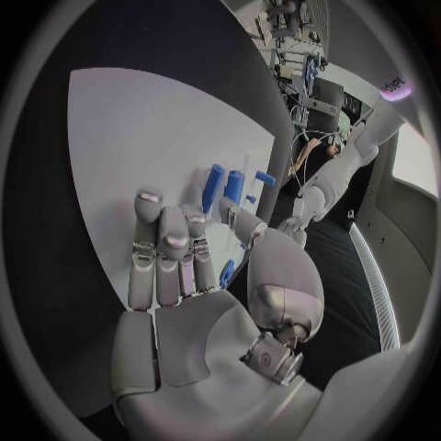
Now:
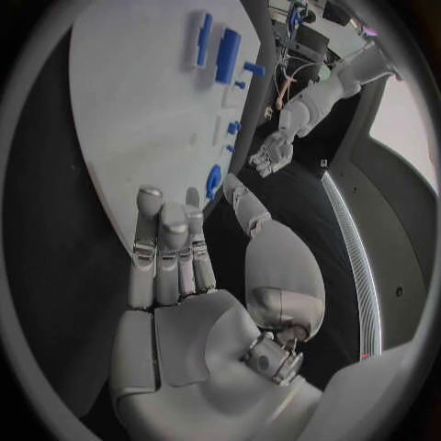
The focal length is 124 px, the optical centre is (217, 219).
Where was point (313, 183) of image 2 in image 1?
[341, 237]
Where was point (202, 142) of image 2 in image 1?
[214, 258]
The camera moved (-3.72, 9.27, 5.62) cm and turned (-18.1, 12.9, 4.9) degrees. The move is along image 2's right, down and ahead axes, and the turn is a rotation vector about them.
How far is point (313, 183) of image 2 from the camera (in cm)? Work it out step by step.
Match in image 1: (341, 237)
Lens distortion: too large to triangulate
Depth by eye ~ 197.4 cm
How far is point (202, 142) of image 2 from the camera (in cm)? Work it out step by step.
Match in image 1: (214, 258)
Lens distortion: too large to triangulate
Depth by eye ~ 19.7 cm
